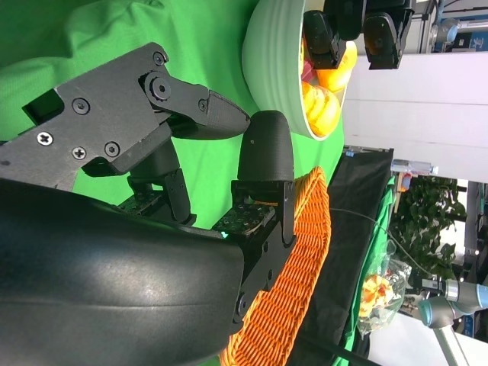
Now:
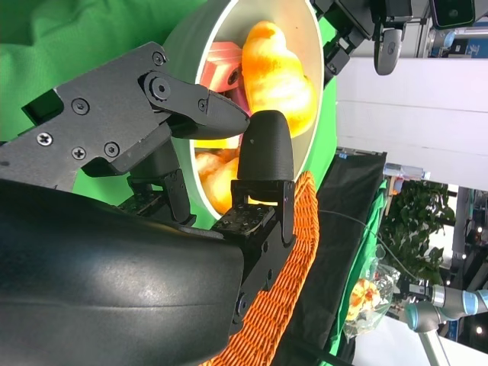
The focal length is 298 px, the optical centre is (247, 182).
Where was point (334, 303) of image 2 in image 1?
[347, 300]
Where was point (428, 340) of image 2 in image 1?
[444, 336]
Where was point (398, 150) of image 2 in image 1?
[404, 147]
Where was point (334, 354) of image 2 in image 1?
[349, 349]
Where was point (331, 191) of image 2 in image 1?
[339, 188]
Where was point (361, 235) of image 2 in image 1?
[371, 231]
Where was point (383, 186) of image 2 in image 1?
[392, 182]
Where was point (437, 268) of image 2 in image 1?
[449, 264]
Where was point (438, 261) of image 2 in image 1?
[451, 258]
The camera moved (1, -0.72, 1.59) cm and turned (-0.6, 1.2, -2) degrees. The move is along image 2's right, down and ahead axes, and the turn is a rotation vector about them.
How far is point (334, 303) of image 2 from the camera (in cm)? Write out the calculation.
Match in image 1: (347, 300)
Lens distortion: small
With the camera's turn undone = (347, 300) rotated by (0.6, -1.2, 2) degrees = (336, 299)
Parallax in y = 299 - 303 = -4 px, too small to triangulate
Estimated depth ≈ 90.1 cm
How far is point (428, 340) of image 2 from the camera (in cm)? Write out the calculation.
Match in image 1: (444, 336)
Lens distortion: small
With the camera's turn undone = (444, 336) rotated by (0.6, -1.2, 2) degrees = (429, 337)
Parallax in y = 337 - 340 = -3 px, too small to triangulate
Estimated depth ≈ 139.5 cm
